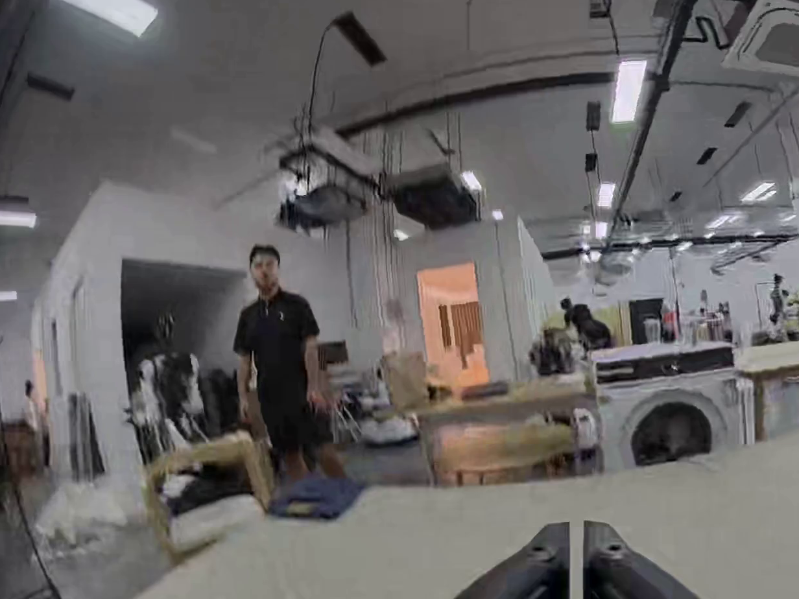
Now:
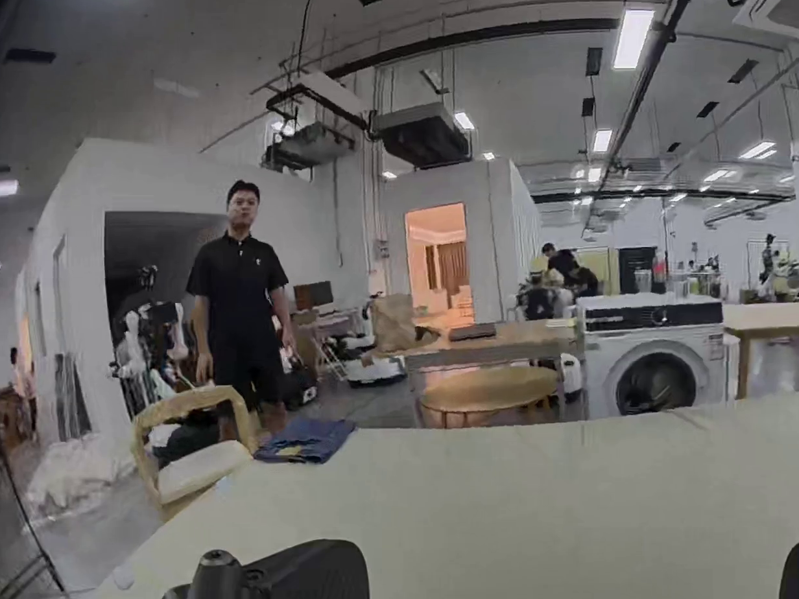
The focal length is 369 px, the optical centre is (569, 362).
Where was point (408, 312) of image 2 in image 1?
[420, 370]
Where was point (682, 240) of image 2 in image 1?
[691, 289]
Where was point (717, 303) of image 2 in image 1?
[728, 347]
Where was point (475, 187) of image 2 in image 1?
[485, 246]
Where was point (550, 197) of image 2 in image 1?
[559, 254]
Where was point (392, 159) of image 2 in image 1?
[403, 220]
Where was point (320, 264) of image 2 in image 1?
[335, 324]
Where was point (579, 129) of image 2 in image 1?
[583, 184]
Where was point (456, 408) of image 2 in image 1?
[471, 468]
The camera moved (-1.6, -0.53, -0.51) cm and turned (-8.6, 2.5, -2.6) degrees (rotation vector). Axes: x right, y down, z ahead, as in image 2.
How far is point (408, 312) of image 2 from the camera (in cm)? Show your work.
Same point in image 1: (420, 370)
Lens distortion: too large to triangulate
Estimated depth ≈ 152.5 cm
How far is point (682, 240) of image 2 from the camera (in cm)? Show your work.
Same point in image 1: (691, 289)
Lens distortion: too large to triangulate
Estimated depth ≈ 757.1 cm
